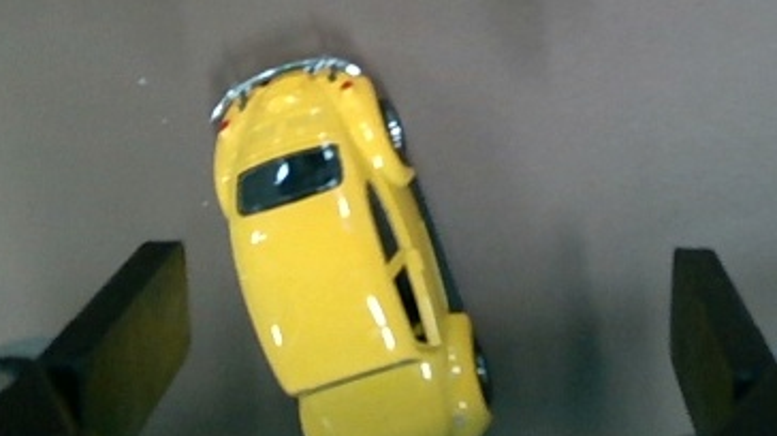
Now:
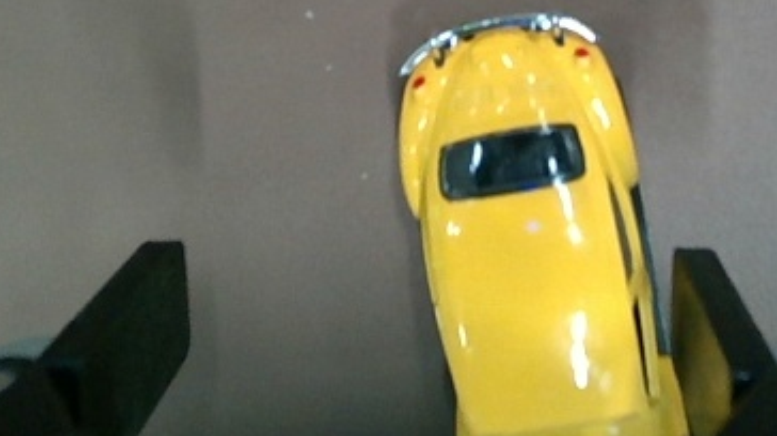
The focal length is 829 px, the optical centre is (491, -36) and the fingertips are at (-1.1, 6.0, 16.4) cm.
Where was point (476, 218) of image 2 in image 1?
[265, 227]
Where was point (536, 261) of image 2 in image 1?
[313, 255]
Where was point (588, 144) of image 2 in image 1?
[347, 157]
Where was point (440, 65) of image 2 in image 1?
[242, 108]
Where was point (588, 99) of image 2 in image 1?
[352, 121]
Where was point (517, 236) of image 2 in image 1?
[297, 237]
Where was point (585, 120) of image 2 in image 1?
[348, 139]
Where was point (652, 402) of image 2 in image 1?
[430, 349]
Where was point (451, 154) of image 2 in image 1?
[245, 180]
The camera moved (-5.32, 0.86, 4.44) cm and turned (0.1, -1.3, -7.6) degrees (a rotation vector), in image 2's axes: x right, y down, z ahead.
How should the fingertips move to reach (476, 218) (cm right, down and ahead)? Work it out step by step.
Same point in image 1: (265, 227)
Lens distortion: small
Corrected for the turn = (265, 227) rotated by (-0.1, 1.3, 7.6) degrees = (252, 196)
Shift in x = 252 - 476 = -224 px
Pixels from centre = 252 - 491 = -239 px
Depth = (focal length · move right - pixels from centre · move ahead) / shift = (829 · (-5.32) - (-239) · 4.44) / (-224) = (-4410.28 - (-1061.16)) / (-224) = -3349.12 / (-224) = 15.0 cm
Right of the camera = (x - centre x) · depth / focal length = (476 - 491) · 15.0 / 829 = -0.3 cm
Down from the camera = (y - centre y) · depth / focal length = (218 - (-36)) · 15.0 / 829 = 4.6 cm
From the fingertips = (right, down, depth) - fingertips = (-0.3, 4.6, 15.0) - (-1.1, 6.0, 16.4) = (0.8, -1.4, -1.4) cm
Between the fingers? maybe
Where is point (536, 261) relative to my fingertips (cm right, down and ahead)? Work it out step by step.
Same point in image 1: (313, 255)
Lens distortion: small
Corrected for the turn = (313, 255) rotated by (-0.1, 1.3, 7.6) degrees = (296, 230)
Shift in x = 296 - 536 = -240 px
Pixels from centre = 296 - 491 = -195 px
Depth = (focal length · move right - pixels from centre · move ahead) / shift = (829 · (-5.32) - (-195) · 4.44) / (-240) = (-4410.28 - (-865.8)) / (-240) = -3544.48 / (-240) = 14.8 cm
Right of the camera = (x - centre x) · depth / focal length = (536 - 491) · 14.8 / 829 = 0.8 cm
Down from the camera = (y - centre y) · depth / focal length = (261 - (-36)) · 14.8 / 829 = 5.3 cm
From the fingertips = (right, down, depth) - fingertips = (0.8, 5.3, 14.8) - (-1.1, 6.0, 16.4) = (1.9, -0.7, -1.6) cm
Between the fingers? yes
